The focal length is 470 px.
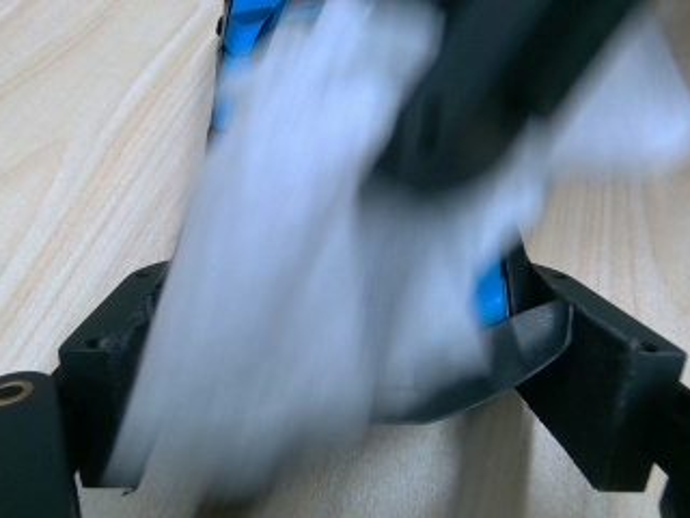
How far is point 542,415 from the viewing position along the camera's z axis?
0.082 metres

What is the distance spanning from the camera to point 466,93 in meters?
0.049

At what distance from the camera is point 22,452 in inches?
1.86

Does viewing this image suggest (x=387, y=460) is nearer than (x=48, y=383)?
No

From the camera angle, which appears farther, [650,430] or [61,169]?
[61,169]

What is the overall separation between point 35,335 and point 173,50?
10.0cm

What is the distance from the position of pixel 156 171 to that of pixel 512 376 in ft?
0.338

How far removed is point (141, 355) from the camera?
6.5 cm

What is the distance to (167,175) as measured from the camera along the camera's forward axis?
12.4cm

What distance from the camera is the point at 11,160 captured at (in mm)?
123

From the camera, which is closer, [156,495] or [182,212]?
[156,495]

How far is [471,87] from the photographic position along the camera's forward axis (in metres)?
0.049

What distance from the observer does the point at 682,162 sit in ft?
0.458

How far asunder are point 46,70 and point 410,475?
0.157 meters

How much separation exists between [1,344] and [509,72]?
0.114 meters

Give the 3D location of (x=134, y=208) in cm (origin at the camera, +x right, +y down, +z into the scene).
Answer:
(-5.6, -1.3, 11.8)

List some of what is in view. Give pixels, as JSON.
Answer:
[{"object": "blurred wipe", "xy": [277, 283]}]

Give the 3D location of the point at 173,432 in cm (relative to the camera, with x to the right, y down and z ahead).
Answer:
(-2.2, 2.3, 5.9)
